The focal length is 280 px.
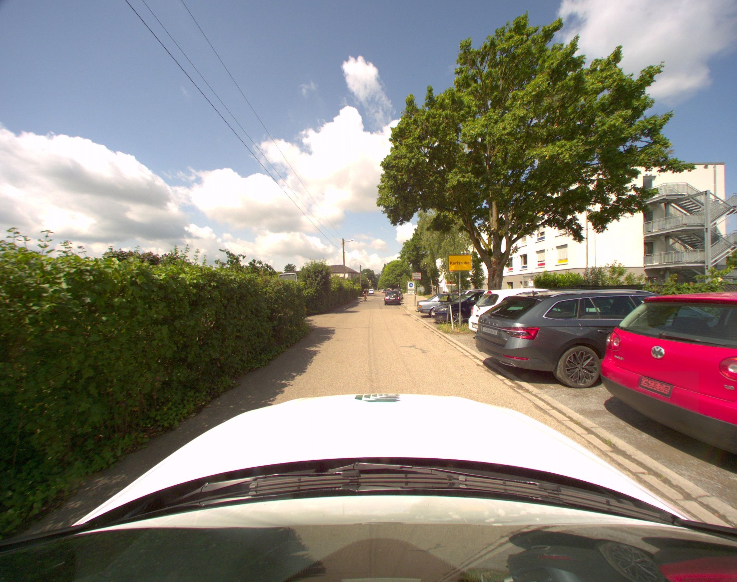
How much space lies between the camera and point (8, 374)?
1931 millimetres

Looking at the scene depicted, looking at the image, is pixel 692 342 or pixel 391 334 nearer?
pixel 692 342

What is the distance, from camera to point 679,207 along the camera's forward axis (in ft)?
79.6

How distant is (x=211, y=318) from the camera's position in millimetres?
4089

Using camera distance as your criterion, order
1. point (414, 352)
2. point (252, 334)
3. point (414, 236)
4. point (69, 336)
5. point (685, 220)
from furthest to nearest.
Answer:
point (414, 236) > point (685, 220) > point (414, 352) > point (252, 334) > point (69, 336)

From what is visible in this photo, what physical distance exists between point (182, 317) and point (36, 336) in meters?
1.76

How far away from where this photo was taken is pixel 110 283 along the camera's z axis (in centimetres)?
276

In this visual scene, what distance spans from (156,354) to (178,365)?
1.89 feet

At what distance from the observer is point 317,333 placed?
389 inches

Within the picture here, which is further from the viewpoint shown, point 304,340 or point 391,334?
point 391,334

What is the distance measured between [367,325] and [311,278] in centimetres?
735

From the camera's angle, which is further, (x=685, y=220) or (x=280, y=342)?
(x=685, y=220)

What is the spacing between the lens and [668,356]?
2.53 m

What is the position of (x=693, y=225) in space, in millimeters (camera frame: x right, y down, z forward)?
(24552, -4864, 21138)

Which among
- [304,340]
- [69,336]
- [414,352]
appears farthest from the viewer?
[304,340]

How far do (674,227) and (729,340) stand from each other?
2914cm

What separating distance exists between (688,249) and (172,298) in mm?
36838

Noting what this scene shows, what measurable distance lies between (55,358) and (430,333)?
917cm

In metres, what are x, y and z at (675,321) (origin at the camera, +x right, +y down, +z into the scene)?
(3.35, 0.36, 3.06)

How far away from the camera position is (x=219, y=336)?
431 centimetres

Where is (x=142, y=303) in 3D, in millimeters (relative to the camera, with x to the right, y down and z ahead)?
(-2450, 147, 2922)

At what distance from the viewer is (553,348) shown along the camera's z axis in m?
4.25

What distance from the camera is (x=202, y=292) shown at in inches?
160
